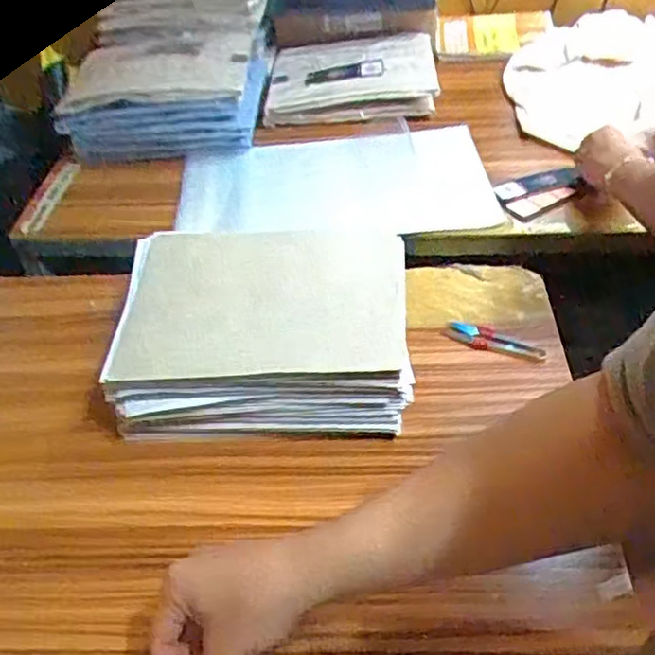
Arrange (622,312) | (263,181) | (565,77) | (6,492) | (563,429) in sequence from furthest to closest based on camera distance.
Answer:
(565,77) > (263,181) > (622,312) > (6,492) > (563,429)

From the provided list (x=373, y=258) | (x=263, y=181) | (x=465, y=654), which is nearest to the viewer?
(x=465, y=654)

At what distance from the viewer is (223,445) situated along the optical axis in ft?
2.017

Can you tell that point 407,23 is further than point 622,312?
Yes

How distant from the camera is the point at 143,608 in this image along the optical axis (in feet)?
1.683

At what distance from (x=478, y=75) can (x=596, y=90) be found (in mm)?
190

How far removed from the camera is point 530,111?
102.4 centimetres

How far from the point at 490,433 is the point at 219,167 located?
63.5cm

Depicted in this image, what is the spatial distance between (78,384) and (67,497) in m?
0.125

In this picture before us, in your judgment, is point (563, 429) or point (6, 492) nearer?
point (563, 429)

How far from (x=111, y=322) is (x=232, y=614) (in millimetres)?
391

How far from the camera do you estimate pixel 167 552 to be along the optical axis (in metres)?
0.544

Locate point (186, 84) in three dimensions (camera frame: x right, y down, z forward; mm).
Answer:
(-181, -312, 881)

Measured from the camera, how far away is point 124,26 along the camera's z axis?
3.289 ft

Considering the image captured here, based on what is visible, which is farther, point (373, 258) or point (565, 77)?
point (565, 77)

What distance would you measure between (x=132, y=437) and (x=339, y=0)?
80.1 centimetres

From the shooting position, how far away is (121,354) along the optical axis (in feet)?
1.894

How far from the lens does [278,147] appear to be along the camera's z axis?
3.073ft

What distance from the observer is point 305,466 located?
0.600m

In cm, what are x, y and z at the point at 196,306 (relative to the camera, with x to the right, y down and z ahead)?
(-12.0, -2.0, 62.8)

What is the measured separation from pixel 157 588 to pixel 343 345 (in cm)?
24.2

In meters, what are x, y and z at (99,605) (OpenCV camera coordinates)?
(-0.172, 0.210, 0.518)

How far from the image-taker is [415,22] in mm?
1172
